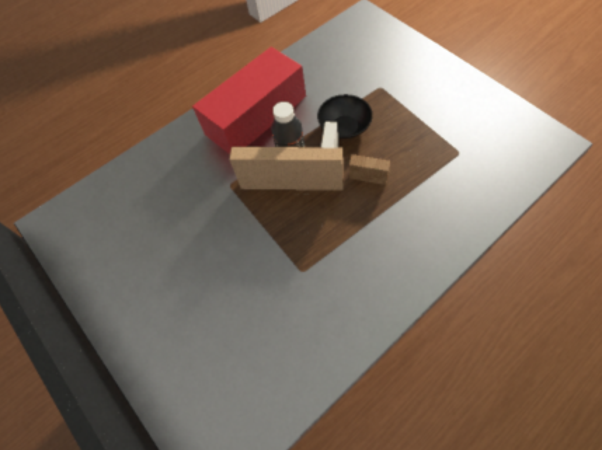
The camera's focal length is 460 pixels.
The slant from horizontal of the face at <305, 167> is 89°.
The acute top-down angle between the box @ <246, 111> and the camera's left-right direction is 46°.
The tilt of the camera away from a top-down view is 28°.
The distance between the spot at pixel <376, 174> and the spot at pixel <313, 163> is 11.4 cm.
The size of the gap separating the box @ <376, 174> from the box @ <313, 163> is 1.0 cm.
